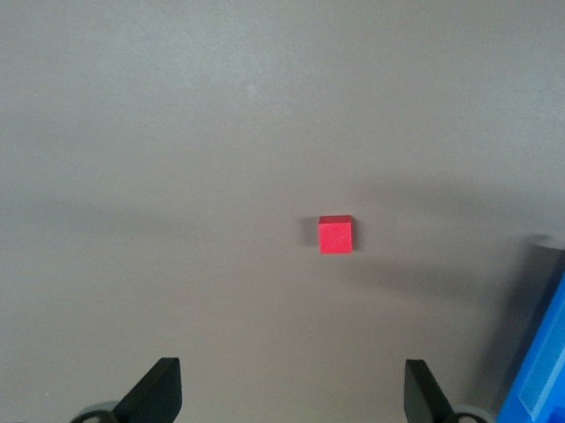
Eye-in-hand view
Question: please estimate depth for the red cube
[A] 763 mm
[B] 407 mm
[C] 1429 mm
[D] 2679 mm
Answer: B

Question: Teleop here, how wide is the red cube so I can set the jaws?
[A] 35 mm
[B] 75 mm
Answer: A

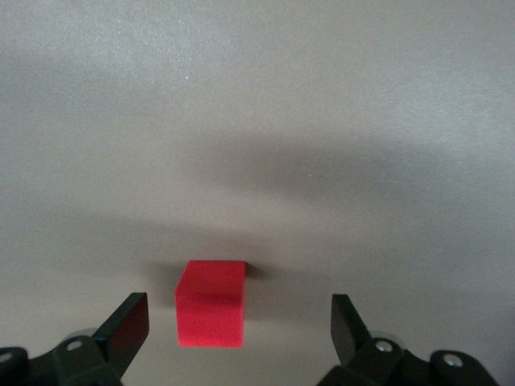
Question: please estimate depth for the red cube
[A] 241 mm
[B] 159 mm
Answer: B

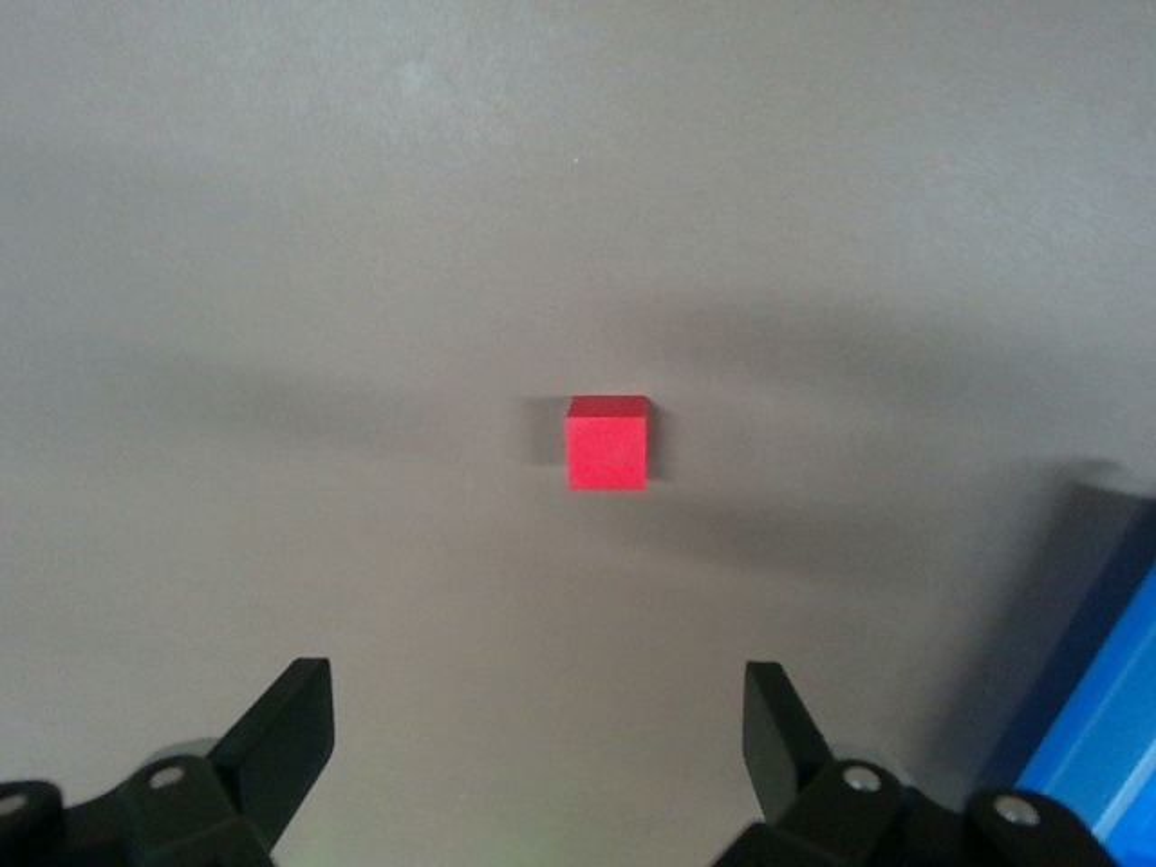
Question: please estimate depth for the red cube
[A] 304 mm
[B] 66 mm
[C] 142 mm
Answer: A

